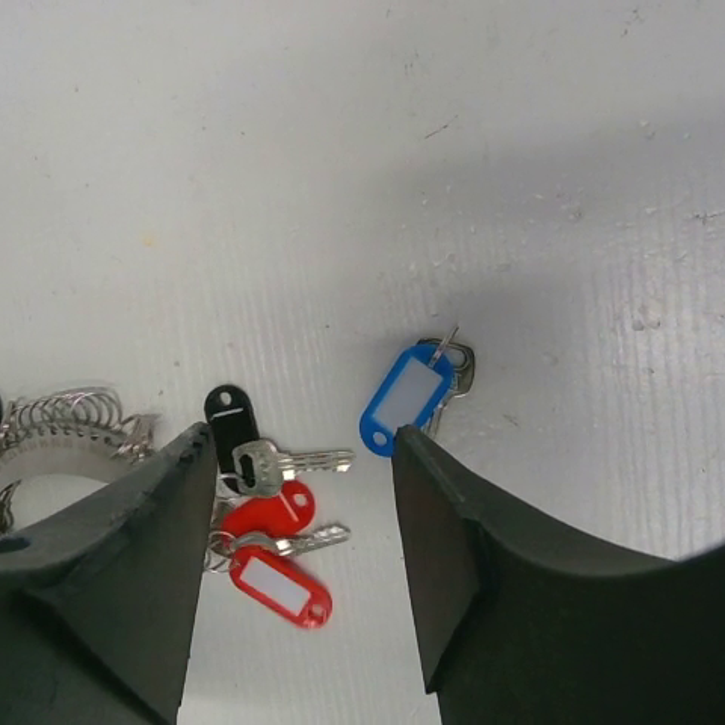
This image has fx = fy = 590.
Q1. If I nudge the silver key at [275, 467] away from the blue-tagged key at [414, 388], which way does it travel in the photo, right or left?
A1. Left

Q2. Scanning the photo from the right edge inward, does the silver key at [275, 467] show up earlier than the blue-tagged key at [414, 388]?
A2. No

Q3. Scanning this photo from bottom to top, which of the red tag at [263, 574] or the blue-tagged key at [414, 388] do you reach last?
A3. The blue-tagged key

